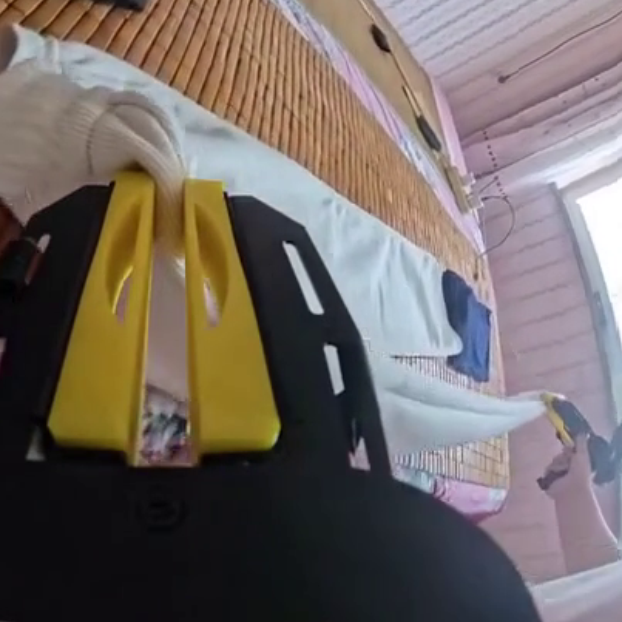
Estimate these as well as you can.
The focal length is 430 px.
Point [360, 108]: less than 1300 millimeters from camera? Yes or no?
yes

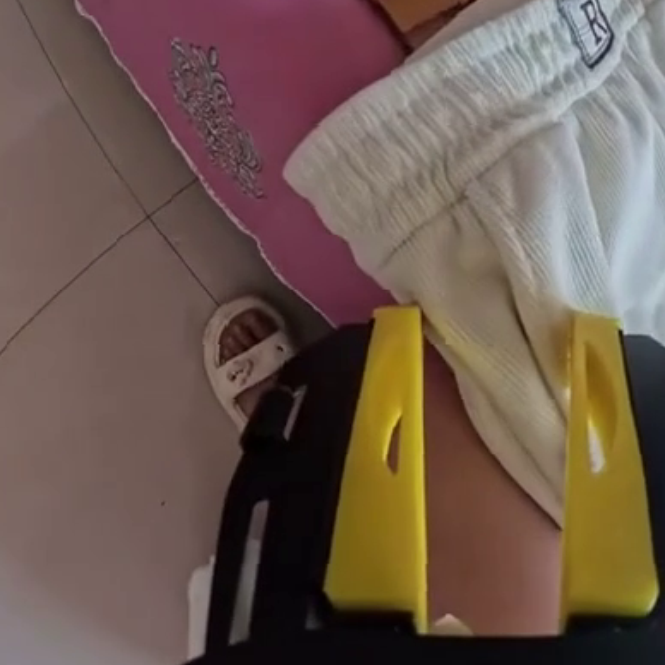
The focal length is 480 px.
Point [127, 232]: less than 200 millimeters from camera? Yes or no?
no

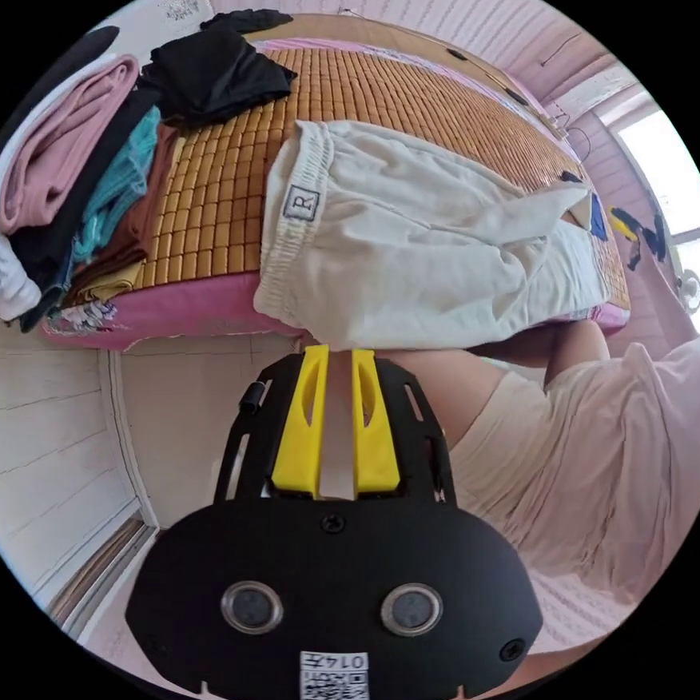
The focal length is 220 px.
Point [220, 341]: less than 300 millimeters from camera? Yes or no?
no

